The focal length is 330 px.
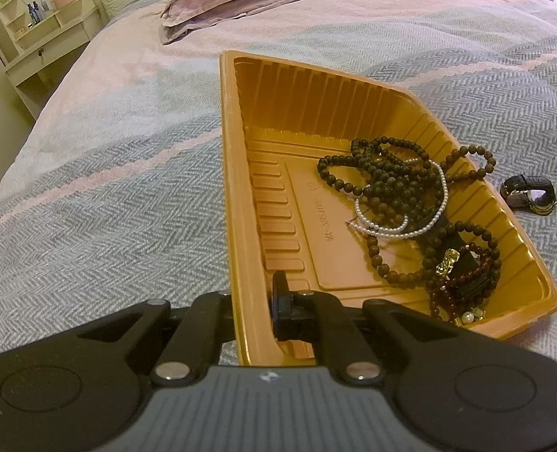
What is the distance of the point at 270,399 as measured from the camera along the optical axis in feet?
0.169

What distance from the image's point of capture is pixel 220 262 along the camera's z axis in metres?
0.271

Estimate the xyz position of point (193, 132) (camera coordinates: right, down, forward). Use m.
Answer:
(-0.110, -0.120, 0.397)

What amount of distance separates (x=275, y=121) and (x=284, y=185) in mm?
79

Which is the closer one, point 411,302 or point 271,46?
point 411,302

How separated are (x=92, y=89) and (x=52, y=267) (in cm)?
46.6

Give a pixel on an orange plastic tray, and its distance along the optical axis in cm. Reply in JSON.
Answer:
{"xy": [312, 115], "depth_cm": 29.5}

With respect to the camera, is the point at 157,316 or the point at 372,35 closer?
the point at 157,316

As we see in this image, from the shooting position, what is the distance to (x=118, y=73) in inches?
23.43

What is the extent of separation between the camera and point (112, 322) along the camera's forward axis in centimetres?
7.4

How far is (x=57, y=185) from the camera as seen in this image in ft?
1.299

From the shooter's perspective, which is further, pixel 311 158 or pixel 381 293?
pixel 311 158

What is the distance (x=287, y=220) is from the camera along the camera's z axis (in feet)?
0.738

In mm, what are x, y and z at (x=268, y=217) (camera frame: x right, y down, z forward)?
(-7, -6, 222)

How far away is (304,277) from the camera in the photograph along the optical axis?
19.9cm

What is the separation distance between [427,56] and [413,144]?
214 millimetres

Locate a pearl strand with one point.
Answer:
[434,215]

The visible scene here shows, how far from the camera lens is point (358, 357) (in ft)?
0.215

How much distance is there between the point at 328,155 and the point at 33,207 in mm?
423

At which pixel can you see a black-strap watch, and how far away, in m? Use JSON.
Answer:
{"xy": [532, 193], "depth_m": 0.239}
